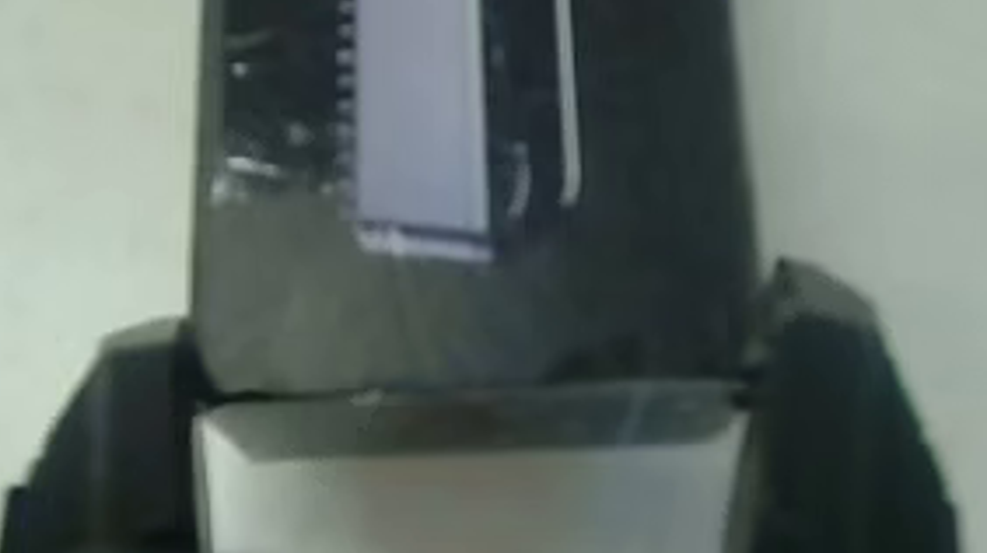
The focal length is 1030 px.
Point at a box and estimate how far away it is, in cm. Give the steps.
Location: (477, 197)
Endpoints: (208, 1), (726, 1)
Span in pixels = 726 - 208 = 518 px
Actual span ≈ 5.3 cm
Depth = focal length * actual span / span in pixels = 1030 * 5.3 / 518 = 10.5 cm
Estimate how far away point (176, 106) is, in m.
0.15
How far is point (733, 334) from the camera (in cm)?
9.4
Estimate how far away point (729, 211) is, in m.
0.10
